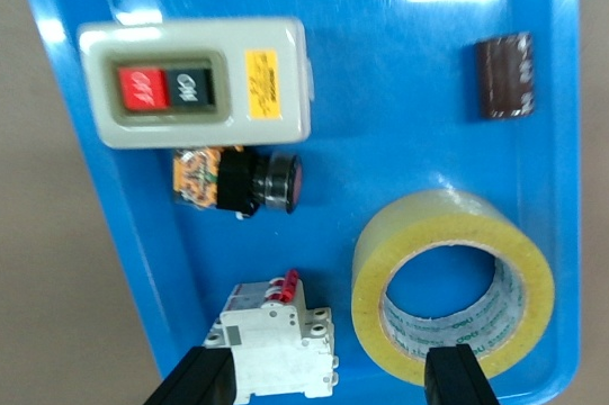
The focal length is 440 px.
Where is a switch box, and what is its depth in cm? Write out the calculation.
Pixel: (176, 82)
Edge pixels: (88, 87), (311, 79)
Size in pixels = √((311 - 88)² + (87 - 79)²) = 223 px
Actual size ≈ 10.0 cm
Distance from the camera = focal length · actual size / size in pixels = 440 · 10.0 / 223 = 19.7 cm
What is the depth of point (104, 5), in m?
0.227
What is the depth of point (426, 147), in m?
0.261
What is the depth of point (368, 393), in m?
0.296
